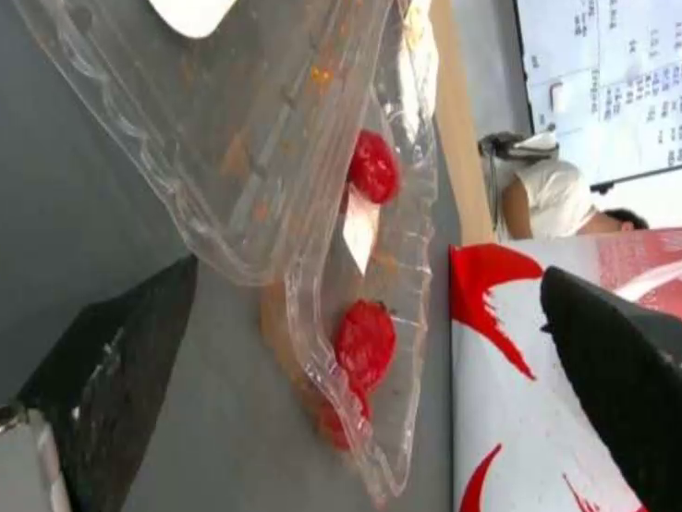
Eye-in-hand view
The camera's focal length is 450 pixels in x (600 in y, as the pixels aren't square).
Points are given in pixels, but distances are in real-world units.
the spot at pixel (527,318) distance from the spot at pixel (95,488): 348 mm.
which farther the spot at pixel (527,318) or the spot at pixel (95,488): The spot at pixel (527,318).
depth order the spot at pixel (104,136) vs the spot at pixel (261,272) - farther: The spot at pixel (261,272).
